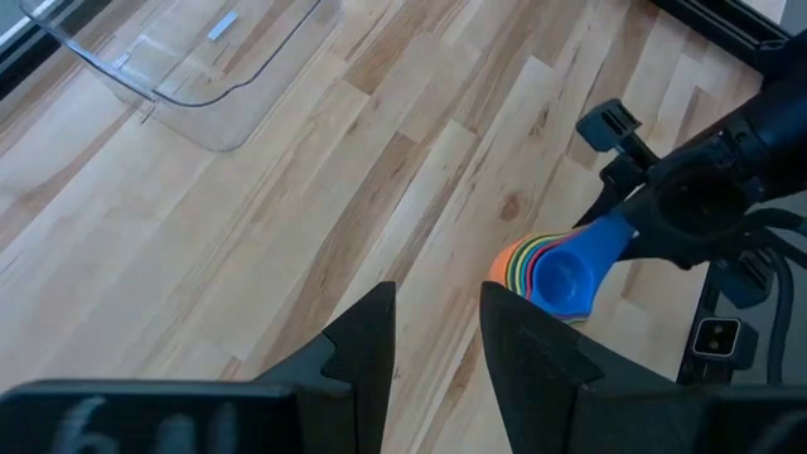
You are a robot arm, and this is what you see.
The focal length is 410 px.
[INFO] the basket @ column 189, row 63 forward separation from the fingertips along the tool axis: 356 mm.
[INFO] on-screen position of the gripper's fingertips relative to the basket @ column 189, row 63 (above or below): Below.
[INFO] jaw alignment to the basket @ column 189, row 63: 236 mm left; 75 mm up.
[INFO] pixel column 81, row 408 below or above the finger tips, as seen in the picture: Below.
